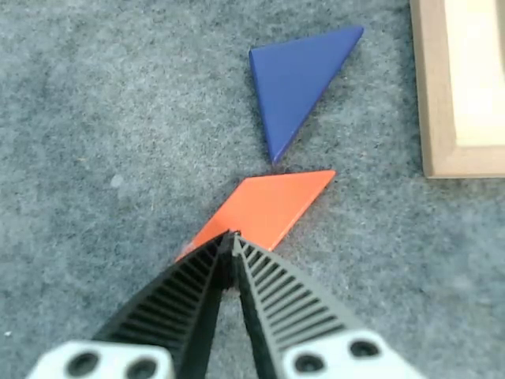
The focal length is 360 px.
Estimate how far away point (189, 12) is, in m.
0.158
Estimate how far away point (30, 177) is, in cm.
15.3
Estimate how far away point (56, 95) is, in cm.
15.8
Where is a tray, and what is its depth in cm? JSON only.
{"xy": [437, 88], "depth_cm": 13.7}
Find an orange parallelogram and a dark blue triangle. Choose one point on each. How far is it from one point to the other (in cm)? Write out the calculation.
Orange parallelogram: pixel (269, 208), depth: about 13.2 cm
Dark blue triangle: pixel (296, 76), depth: about 13.9 cm
Gap in the image plane: about 5.2 cm
Depth gap = 13.9 - 13.2 = 0.7 cm
Distance = sqrt(gap in the image plane^2 + depth gap^2) = sqrt(5.2^2 + 0.7^2) = 5.2 cm
